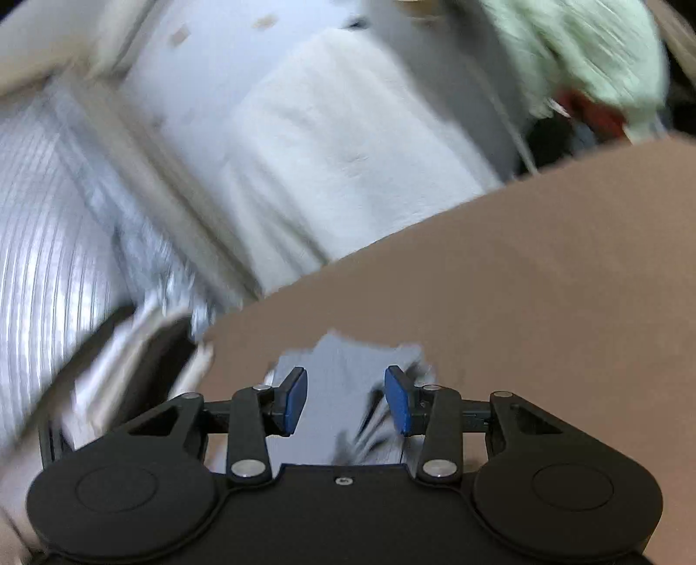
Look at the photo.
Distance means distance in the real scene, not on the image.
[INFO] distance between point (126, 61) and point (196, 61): 565 millimetres
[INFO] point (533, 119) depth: 688 millimetres
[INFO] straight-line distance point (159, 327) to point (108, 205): 983 millimetres
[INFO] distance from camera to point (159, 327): 610 millimetres
